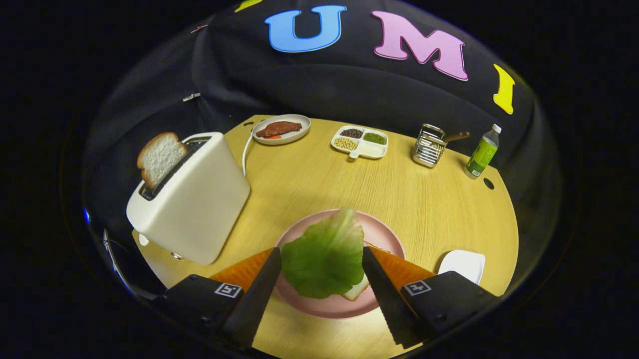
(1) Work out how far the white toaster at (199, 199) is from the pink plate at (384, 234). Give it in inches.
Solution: Roughly 11.6 inches.
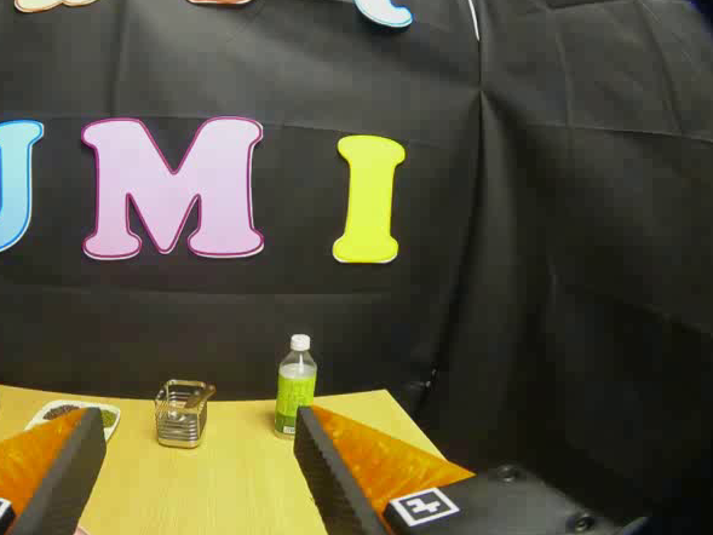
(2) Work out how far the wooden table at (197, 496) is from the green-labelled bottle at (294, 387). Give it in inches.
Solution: Roughly 9.8 inches.
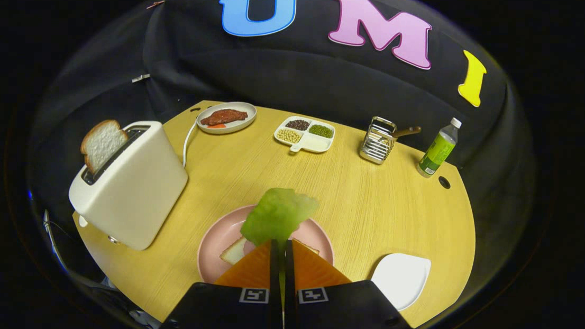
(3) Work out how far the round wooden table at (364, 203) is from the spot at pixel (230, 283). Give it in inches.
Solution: Roughly 12.7 inches.
